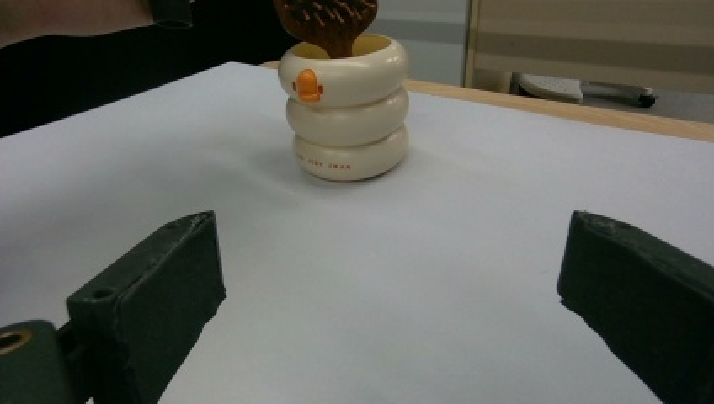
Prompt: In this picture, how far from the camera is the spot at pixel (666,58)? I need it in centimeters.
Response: 109.4 cm

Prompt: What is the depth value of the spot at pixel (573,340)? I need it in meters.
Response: 0.177 m

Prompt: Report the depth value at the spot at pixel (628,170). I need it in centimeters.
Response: 29.0 cm

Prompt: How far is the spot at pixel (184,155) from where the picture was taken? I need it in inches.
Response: 14.7 in

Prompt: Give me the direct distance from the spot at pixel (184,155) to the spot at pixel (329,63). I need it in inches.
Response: 8.0 in

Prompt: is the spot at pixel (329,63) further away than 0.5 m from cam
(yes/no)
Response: no

